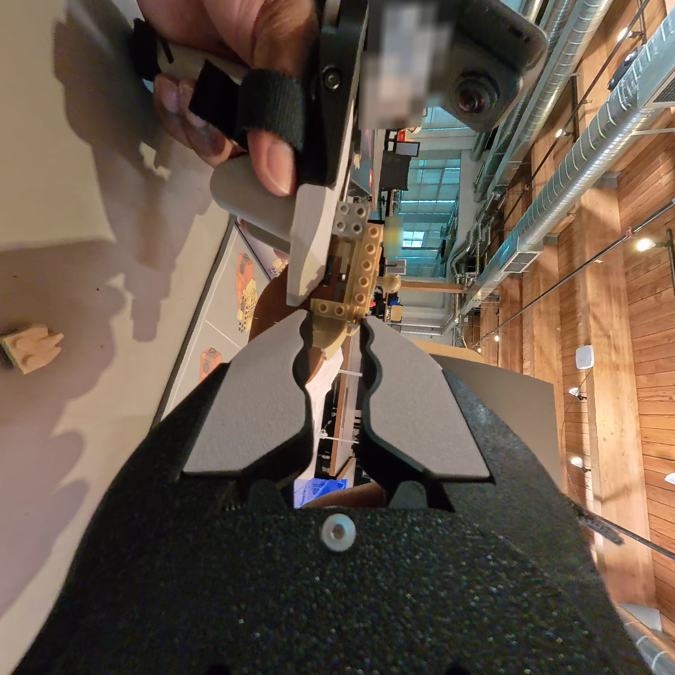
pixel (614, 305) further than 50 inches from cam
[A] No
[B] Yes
[B]
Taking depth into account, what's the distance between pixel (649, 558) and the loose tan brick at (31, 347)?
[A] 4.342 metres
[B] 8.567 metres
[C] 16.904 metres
[A]
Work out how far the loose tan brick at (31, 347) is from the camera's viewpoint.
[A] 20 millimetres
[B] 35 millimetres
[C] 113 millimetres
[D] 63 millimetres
[C]
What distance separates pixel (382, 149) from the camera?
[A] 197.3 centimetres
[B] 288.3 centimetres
[B]
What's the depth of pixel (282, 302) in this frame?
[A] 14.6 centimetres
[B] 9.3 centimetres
[A]
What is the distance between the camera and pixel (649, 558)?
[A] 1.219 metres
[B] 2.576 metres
[B]
